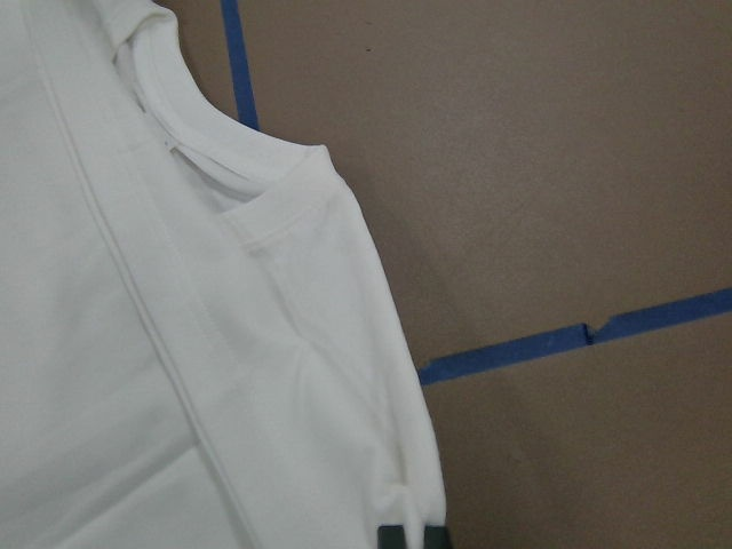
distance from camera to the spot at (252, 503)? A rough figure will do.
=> The spot at (252, 503) has a depth from the camera of 20cm.
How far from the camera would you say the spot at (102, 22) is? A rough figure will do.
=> From the viewpoint of this photo, the spot at (102, 22) is 31cm away.
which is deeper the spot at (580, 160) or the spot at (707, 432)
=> For the spot at (580, 160) versus the spot at (707, 432), the deeper object is the spot at (580, 160).
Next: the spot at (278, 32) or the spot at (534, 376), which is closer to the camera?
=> Between the spot at (278, 32) and the spot at (534, 376), the one that comes first in depth is the spot at (534, 376).
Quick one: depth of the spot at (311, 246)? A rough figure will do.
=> The distance between the camera and the spot at (311, 246) comes out to 24cm.
